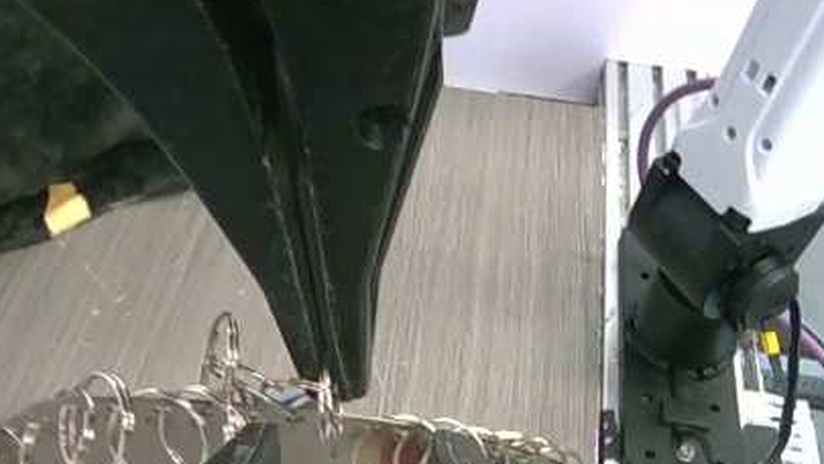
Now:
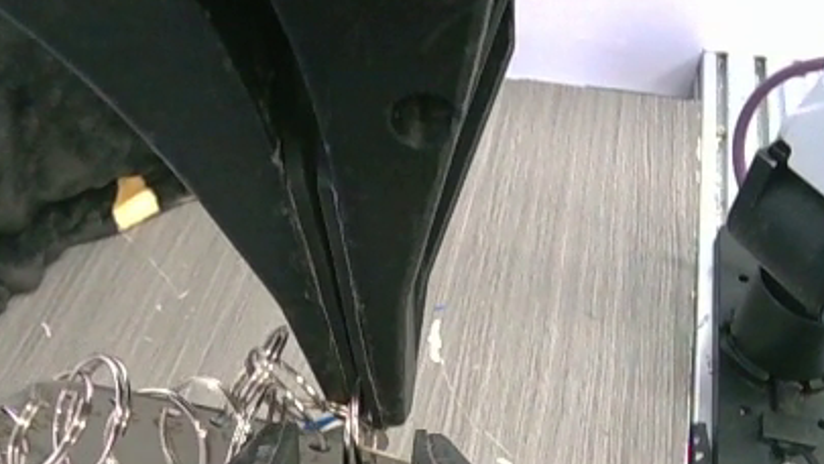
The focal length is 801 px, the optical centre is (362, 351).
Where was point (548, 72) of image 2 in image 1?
[464, 79]
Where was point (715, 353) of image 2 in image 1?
[620, 344]
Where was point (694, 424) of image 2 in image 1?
[604, 411]
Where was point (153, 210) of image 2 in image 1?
[85, 216]
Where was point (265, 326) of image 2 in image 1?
[202, 330]
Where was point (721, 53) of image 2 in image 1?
[622, 62]
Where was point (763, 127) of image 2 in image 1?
[662, 134]
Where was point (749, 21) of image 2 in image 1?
[647, 33]
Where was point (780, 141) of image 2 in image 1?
[672, 151]
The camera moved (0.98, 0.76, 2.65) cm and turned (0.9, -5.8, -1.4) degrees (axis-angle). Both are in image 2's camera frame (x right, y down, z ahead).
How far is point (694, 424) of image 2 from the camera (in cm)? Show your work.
Match in image 1: (604, 411)
Lens distortion: small
With the camera's turn undone = (604, 411) rotated by (-0.9, 5.8, 1.4) degrees = (694, 433)
Parallax in y = 433 - 424 = 9 px, too small to triangulate
Estimated depth: about 44.8 cm
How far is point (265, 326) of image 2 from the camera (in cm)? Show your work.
Match in image 1: (202, 330)
Lens distortion: small
With the camera's turn undone = (202, 330) rotated by (-0.9, 5.8, 1.4) degrees = (285, 340)
Parallax in x = 285 - 265 = 20 px
Pixels from centre = 285 - 362 = -77 px
Depth = (focal length * move right - pixels from centre * move ahead) / parallax = (801 * 0.98 - (-77) * 2.65) / 20 = (784.98 - (-204.05)) / 20 = 989.03 / 20 = 49.5 cm
